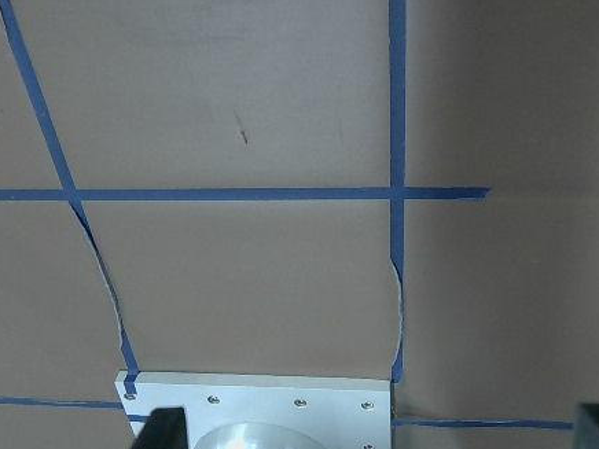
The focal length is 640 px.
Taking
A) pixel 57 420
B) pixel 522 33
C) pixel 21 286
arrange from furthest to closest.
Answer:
pixel 57 420 > pixel 21 286 > pixel 522 33

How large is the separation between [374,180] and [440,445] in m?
0.288

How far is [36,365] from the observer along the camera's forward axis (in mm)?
599

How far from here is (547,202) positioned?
0.428 meters

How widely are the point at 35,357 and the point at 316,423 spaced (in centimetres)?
26.4

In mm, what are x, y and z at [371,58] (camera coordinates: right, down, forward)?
(44, -100, 391)

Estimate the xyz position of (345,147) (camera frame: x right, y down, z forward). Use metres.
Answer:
(0.031, -0.051, 0.427)

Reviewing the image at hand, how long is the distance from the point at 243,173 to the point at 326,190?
58mm

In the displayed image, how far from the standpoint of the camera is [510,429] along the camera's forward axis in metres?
0.558

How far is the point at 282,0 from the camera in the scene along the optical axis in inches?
14.96

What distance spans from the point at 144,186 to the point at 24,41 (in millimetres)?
118

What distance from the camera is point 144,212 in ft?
1.578

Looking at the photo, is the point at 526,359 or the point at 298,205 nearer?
the point at 298,205

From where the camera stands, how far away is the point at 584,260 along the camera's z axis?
450 mm

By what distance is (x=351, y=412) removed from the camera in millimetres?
554

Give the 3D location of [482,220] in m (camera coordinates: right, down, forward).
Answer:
(0.128, -0.003, 0.443)

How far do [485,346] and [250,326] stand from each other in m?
0.193

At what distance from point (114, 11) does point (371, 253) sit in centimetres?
23.4

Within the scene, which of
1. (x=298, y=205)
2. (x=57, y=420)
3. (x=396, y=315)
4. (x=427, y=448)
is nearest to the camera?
(x=298, y=205)

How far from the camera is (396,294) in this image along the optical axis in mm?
491

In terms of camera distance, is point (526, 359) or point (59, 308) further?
point (59, 308)

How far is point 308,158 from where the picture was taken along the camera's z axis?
0.436 metres

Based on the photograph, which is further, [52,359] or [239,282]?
[52,359]
